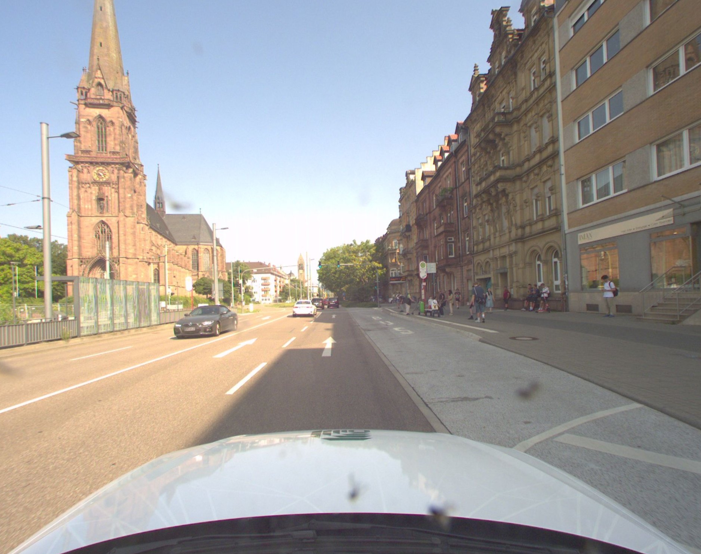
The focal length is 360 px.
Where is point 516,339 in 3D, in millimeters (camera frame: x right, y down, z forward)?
(4746, 1791, 10632)

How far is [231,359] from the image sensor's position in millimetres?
9151

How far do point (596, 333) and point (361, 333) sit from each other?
327 inches

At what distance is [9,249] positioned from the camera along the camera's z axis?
5817 centimetres

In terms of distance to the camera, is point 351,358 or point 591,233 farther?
point 591,233

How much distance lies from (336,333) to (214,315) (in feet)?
18.7

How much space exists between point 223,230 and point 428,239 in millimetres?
27248

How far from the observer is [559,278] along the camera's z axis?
22.5m

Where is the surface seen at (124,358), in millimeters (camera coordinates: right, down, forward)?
(-6412, 2284, 9903)

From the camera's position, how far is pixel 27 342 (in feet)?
41.9

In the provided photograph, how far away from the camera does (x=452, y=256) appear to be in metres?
38.8

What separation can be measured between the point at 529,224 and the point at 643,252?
29.5 feet

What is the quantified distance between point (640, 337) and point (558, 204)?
1364cm

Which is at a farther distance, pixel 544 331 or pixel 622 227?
pixel 622 227

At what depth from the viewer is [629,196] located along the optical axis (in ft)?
54.4

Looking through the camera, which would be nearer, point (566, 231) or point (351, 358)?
point (351, 358)

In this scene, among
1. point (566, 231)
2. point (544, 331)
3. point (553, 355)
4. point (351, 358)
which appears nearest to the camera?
point (553, 355)

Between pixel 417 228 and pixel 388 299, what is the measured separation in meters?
28.4

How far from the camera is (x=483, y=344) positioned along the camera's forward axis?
33.6ft

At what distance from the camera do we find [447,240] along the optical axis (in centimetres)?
3888

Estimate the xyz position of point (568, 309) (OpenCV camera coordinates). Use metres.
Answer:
(12.07, 1.81, 20.78)

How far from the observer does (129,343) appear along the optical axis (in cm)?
1469

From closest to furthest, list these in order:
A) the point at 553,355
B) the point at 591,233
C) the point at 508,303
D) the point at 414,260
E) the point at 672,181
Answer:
the point at 553,355 < the point at 672,181 < the point at 591,233 < the point at 508,303 < the point at 414,260
